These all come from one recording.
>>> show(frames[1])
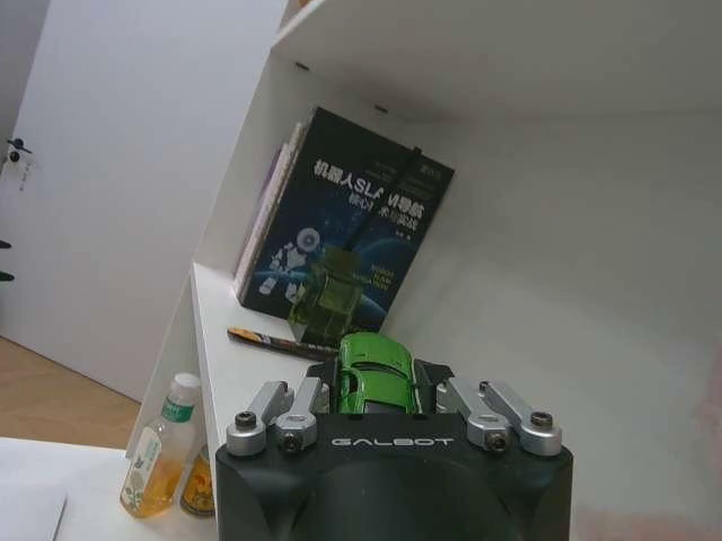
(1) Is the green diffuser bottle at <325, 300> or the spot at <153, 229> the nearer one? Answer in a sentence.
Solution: Between the green diffuser bottle at <325, 300> and the spot at <153, 229>, the one that comes first in depth is the green diffuser bottle at <325, 300>.
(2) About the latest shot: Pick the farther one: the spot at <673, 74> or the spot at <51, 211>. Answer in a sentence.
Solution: Between the spot at <673, 74> and the spot at <51, 211>, the object deeper in the scene is the spot at <51, 211>.
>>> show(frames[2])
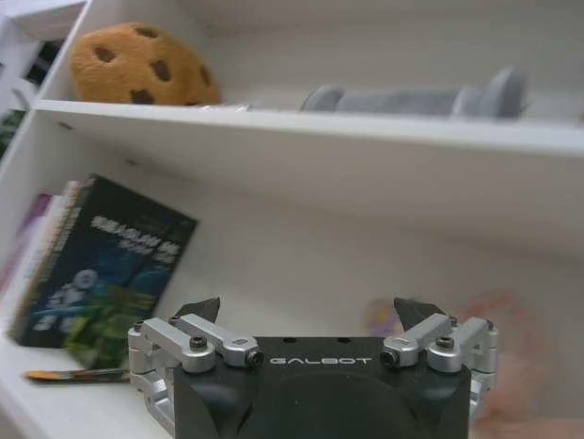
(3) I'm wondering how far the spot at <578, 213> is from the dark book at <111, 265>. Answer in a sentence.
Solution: From the dark book at <111, 265> to the spot at <578, 213> it is 58 centimeters.
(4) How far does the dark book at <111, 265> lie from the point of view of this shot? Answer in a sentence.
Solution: The dark book at <111, 265> is at a depth of 57 centimeters.
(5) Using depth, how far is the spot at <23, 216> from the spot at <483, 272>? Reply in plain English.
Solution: Straight-line distance, the spot at <23, 216> to the spot at <483, 272>: 70 centimeters.
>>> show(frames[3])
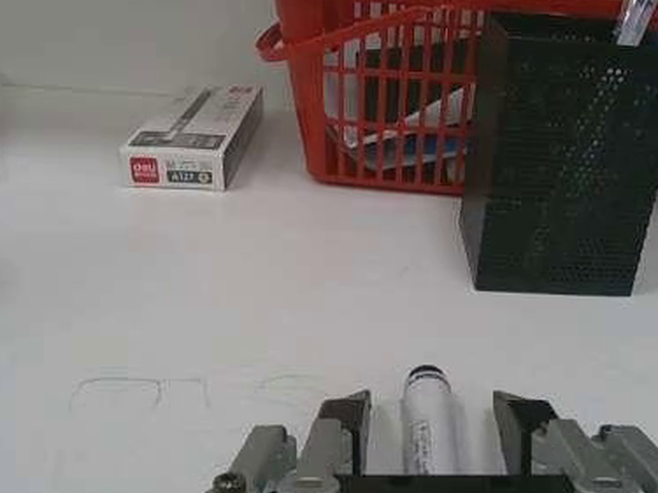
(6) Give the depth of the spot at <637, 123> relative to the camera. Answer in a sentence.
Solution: The camera is separated from the spot at <637, 123> by 26 centimeters.
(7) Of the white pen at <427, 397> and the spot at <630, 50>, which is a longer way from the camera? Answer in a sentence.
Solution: Of the white pen at <427, 397> and the spot at <630, 50>, the one sitting further away is the spot at <630, 50>.
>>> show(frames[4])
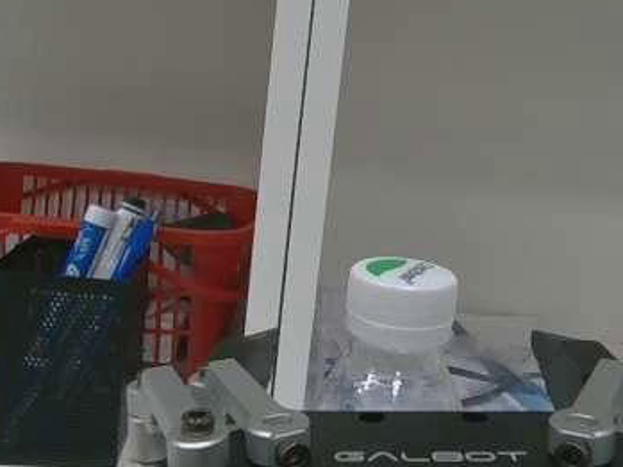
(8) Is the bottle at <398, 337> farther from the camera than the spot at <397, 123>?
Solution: nope
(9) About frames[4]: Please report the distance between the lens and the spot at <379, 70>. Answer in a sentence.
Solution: Along the camera's viewing axis, the spot at <379, 70> is 60 centimeters out.
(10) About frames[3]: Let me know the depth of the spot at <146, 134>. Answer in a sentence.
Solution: Relative to the camera, the spot at <146, 134> sits at a depth of 41 centimeters.
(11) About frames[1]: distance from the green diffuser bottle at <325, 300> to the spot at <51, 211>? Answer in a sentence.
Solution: From the green diffuser bottle at <325, 300> to the spot at <51, 211> it is 221 centimeters.
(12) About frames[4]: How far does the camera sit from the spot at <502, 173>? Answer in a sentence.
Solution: The z-distance from the camera to the spot at <502, 173> is 62 centimeters.
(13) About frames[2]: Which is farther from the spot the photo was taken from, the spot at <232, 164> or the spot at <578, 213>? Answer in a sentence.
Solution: Of the spot at <232, 164> and the spot at <578, 213>, the one sitting further away is the spot at <232, 164>.
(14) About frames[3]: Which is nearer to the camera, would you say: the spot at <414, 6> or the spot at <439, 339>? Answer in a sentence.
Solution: Measured from the camera, the closer of the spot at <414, 6> and the spot at <439, 339> is the spot at <439, 339>.
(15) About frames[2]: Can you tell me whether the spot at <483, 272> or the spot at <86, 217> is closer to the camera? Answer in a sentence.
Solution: In the comparison between the spot at <483, 272> and the spot at <86, 217>, the closer to the camera is the spot at <483, 272>.
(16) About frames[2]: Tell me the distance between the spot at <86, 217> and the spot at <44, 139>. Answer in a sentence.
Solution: The spot at <86, 217> and the spot at <44, 139> sit about 19 centimeters from each other.
